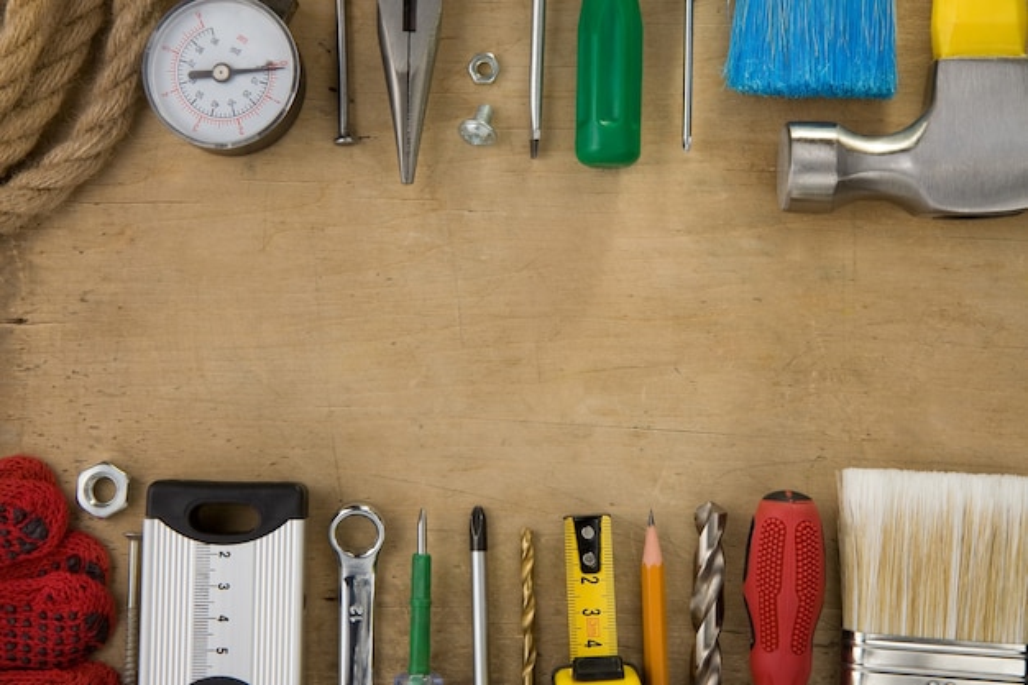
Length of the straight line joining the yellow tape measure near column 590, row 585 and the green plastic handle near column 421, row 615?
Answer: About 5.6 cm
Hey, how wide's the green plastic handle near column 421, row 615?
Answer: About 0.6 cm
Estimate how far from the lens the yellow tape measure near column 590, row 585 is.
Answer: About 58.5 cm
